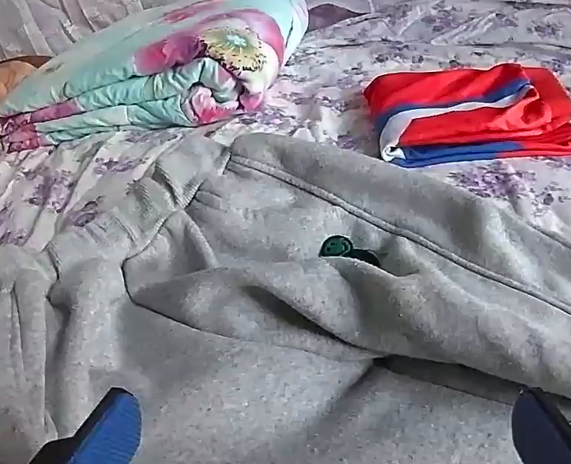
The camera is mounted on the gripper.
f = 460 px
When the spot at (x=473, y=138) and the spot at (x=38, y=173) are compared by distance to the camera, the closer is the spot at (x=473, y=138).
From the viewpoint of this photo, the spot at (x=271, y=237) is 29.1 cm away.
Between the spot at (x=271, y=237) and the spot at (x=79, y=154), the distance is 36.6 cm.
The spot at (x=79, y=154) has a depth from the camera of 53.3 cm.
